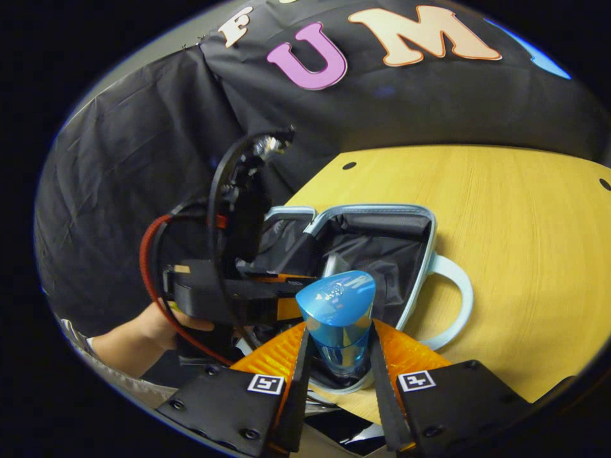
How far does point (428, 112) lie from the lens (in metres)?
0.440

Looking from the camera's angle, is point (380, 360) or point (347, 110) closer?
point (380, 360)

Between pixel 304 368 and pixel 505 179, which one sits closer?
pixel 304 368

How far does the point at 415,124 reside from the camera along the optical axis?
19.81 inches

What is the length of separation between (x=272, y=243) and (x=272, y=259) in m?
0.060

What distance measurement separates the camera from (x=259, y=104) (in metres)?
0.741

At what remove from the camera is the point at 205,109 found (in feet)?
2.367

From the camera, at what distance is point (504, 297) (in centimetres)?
16.7

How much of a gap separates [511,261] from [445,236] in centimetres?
13.6

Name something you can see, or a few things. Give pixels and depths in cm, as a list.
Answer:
- suitcase (370, 208): 36.0 cm
- blue bottle (338, 299): 9.4 cm

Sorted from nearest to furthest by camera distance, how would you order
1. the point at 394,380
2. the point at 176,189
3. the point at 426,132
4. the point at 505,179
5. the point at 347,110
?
the point at 394,380 < the point at 505,179 < the point at 426,132 < the point at 347,110 < the point at 176,189

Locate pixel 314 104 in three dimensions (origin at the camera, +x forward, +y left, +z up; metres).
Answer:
(0.632, -0.010, 0.527)

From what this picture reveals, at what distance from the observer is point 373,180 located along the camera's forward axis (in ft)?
1.837

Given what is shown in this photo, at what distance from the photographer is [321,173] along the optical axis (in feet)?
2.508

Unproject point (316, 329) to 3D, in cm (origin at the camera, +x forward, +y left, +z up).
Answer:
(9.6, -0.4, -6.0)

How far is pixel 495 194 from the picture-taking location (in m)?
0.288

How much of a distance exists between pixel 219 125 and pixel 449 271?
41.45 inches

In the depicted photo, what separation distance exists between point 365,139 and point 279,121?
38.8cm
